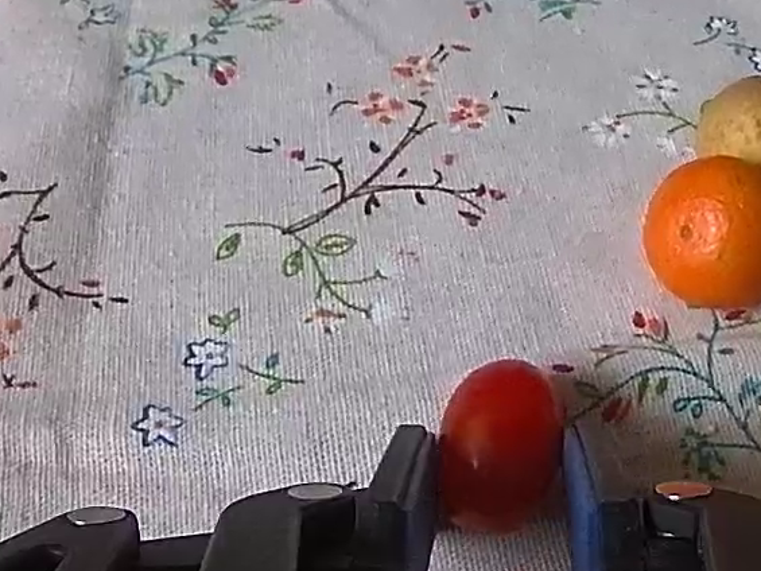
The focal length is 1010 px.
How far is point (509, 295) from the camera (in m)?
0.198
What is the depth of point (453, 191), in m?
0.215
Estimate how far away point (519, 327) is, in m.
0.193
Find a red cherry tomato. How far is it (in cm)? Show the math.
Location: (503, 432)
Edges: (501, 361), (501, 532)
Size in pixels = 532 - 361 = 171 px
Physical size ~ 2.7 cm
Distance = focal length * physical size / size in pixels = 1010 * 2.7 / 171 = 15.9 cm
